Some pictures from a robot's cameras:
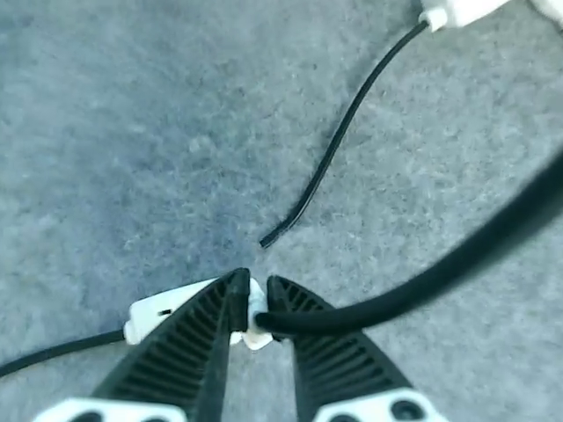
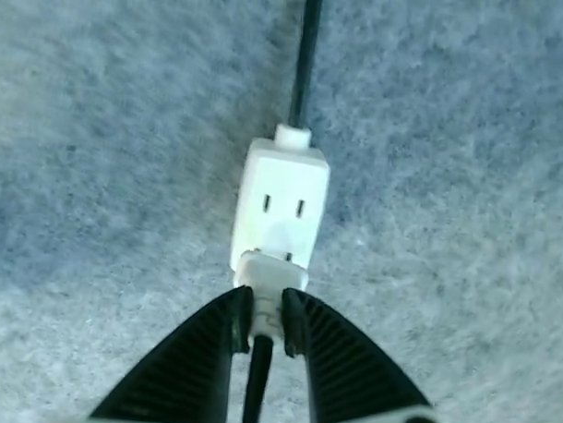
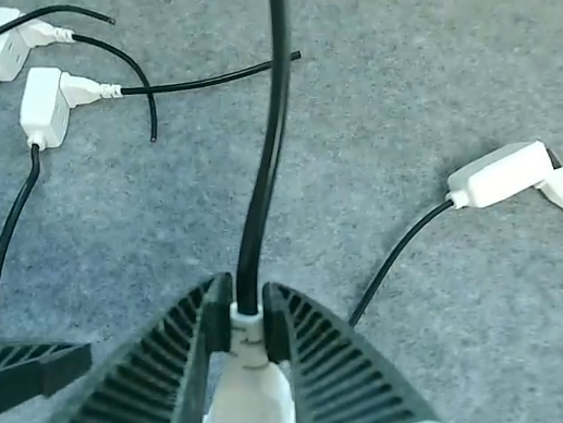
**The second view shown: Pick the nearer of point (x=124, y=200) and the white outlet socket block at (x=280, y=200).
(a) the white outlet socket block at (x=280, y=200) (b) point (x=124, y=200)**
a

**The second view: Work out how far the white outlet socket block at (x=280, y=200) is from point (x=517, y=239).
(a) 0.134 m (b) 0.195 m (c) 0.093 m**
a

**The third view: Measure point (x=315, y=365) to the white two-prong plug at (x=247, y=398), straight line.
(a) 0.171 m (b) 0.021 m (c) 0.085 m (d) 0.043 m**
d

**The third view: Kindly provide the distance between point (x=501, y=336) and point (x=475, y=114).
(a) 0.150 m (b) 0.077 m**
a

